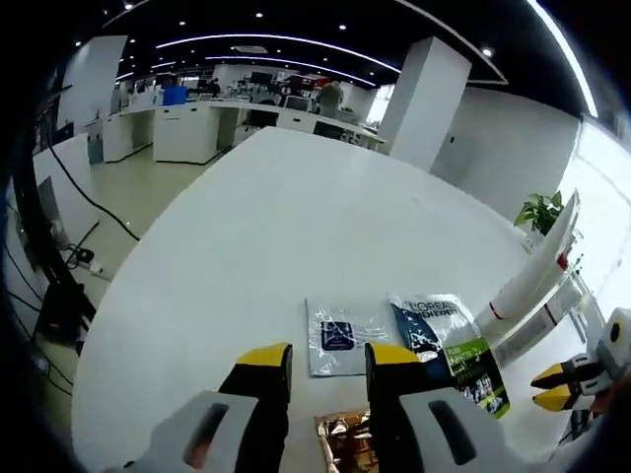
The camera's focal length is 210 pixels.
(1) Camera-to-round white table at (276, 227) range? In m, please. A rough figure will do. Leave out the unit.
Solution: 0.21
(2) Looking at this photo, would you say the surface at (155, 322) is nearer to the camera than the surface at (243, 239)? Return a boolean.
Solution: true
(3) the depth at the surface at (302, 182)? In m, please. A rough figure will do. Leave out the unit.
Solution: 0.33
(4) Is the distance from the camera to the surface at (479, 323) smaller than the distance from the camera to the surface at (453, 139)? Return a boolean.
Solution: true
